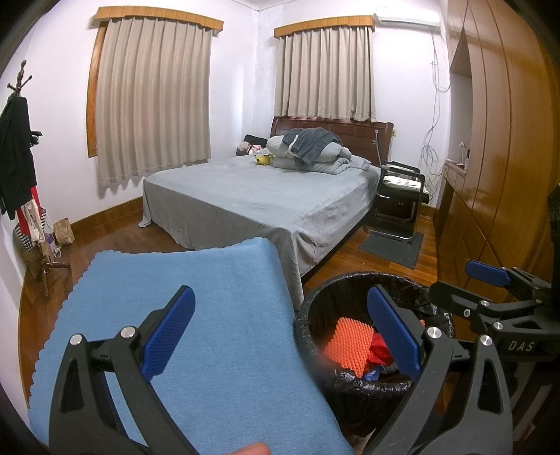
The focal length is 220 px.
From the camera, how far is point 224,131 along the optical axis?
2.962 metres

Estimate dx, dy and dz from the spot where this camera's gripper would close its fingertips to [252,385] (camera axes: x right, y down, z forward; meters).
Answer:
(-0.046, 0.208, 0.136)

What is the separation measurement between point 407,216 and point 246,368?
2260 mm

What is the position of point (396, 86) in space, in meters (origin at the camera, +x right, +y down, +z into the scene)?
(1.388, -1.727, 1.904)

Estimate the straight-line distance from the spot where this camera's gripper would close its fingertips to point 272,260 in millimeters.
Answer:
480

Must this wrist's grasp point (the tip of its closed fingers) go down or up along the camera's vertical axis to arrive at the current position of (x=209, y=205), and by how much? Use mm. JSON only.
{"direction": "up", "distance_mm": 166}

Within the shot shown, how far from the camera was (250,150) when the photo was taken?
3.123 meters

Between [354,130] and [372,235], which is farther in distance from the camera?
[354,130]

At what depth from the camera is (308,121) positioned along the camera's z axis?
8.977 feet

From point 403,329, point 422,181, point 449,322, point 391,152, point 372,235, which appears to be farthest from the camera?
point 391,152

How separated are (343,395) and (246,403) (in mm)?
145

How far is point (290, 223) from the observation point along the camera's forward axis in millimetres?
936

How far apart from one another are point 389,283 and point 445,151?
2351mm

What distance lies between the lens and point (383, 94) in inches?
80.26

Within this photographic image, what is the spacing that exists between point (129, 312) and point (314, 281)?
3.439 feet

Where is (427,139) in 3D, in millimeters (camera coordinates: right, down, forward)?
(1705, -1044, 1932)

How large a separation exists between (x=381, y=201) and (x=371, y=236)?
612mm

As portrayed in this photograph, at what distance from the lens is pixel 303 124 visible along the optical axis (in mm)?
2794

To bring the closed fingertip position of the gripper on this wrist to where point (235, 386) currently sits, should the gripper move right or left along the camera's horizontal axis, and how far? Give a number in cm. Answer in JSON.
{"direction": "left", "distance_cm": 7.2}

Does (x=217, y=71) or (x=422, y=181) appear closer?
(x=422, y=181)

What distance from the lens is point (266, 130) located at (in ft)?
10.543

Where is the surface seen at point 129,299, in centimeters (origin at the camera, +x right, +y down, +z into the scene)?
(-36.5, 16.9, 39.8)

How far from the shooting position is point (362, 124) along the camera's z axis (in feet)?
7.569

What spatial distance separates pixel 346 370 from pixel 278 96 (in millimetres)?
3373

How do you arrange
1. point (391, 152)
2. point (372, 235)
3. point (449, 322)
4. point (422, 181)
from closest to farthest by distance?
point (449, 322) → point (422, 181) → point (372, 235) → point (391, 152)

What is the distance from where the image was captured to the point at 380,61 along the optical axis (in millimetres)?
1860

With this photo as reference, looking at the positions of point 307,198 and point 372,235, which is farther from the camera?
point 372,235
